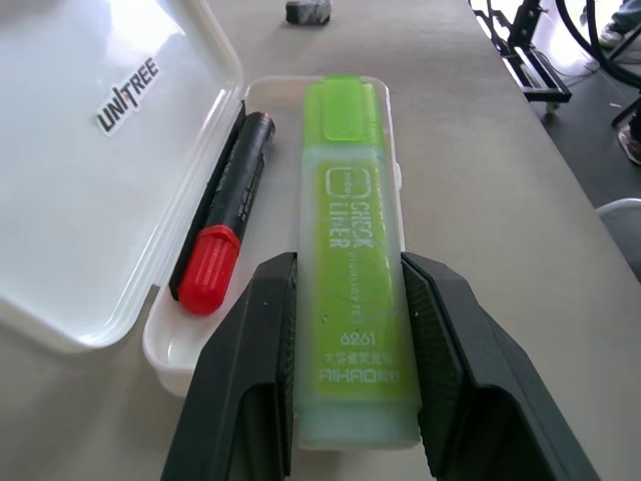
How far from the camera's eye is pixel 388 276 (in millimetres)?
89

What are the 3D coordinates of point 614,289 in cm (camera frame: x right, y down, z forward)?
(12.0, 1.9, 15.9)

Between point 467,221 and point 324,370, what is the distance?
0.139 metres

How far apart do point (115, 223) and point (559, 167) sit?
0.223 m

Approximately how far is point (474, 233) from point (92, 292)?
0.159 metres

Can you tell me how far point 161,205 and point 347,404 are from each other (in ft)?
0.406

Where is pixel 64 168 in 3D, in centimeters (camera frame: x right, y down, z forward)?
(-8.2, -2.4, 12.7)

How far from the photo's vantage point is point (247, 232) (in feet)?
0.618

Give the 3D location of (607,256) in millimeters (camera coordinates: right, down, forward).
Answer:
(126, 6, 171)

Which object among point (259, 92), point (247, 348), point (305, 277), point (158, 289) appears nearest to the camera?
point (247, 348)

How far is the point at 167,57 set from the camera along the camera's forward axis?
19.1 cm

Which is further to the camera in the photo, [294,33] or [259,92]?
[294,33]

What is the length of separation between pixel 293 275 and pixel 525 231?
141mm

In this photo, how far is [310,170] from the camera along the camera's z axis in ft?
0.354

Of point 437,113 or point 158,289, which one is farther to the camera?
point 437,113

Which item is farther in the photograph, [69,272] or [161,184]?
[161,184]

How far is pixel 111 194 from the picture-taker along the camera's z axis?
0.142 metres

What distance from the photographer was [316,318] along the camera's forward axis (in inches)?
3.31

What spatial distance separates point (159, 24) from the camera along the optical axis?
0.625 ft

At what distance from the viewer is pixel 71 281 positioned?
0.121 metres

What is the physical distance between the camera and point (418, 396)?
2.94 inches

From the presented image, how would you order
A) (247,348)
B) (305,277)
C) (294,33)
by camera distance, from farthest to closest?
1. (294,33)
2. (305,277)
3. (247,348)
